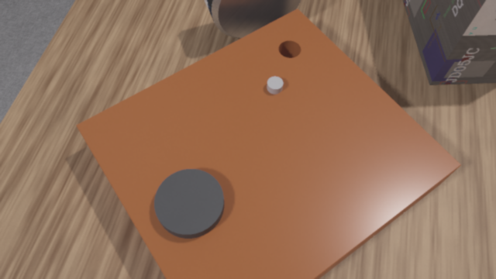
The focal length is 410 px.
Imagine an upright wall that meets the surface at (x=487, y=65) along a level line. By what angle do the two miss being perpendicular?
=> 90°
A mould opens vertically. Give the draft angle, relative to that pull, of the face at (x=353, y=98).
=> 90°
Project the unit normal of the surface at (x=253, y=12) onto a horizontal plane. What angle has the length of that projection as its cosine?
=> 0°
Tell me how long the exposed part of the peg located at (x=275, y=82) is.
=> 0.6 cm
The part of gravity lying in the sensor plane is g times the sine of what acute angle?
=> 29°
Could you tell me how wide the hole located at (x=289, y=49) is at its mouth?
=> 1.8 cm
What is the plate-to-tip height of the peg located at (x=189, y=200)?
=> 0.9 cm
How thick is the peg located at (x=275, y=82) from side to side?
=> 1.2 cm
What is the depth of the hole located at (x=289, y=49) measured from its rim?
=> 1.7 cm
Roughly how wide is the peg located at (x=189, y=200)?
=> 4.4 cm
